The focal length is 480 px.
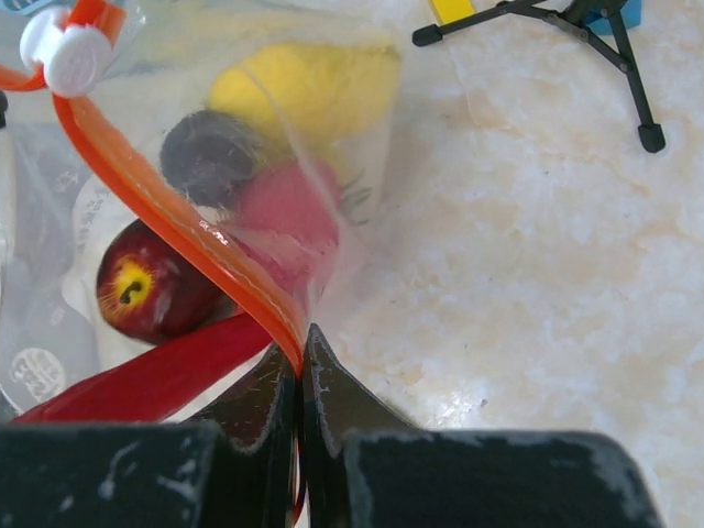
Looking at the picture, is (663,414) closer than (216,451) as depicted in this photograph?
No

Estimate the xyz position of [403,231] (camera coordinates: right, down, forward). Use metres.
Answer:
(0.039, -0.025, 0.379)

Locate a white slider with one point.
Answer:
[74,57]

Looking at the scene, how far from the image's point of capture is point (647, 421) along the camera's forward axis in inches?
14.20

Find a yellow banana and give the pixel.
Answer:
[311, 86]

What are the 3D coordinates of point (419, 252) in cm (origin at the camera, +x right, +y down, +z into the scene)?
(5.2, -0.9, 37.7)

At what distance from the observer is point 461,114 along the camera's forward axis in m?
0.38

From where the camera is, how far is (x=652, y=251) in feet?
1.20

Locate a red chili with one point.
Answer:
(150, 382)

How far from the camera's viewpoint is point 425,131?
0.38 metres

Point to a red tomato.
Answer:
(142, 293)

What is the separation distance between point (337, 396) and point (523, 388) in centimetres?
31.5

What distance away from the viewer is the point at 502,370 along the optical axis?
0.37 metres

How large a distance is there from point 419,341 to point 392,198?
4.48 inches

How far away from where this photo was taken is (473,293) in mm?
373

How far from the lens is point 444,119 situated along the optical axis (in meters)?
0.38

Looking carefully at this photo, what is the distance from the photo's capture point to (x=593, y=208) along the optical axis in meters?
0.37

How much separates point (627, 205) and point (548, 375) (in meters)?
0.14

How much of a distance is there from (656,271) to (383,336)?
0.674 feet

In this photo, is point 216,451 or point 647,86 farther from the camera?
point 647,86
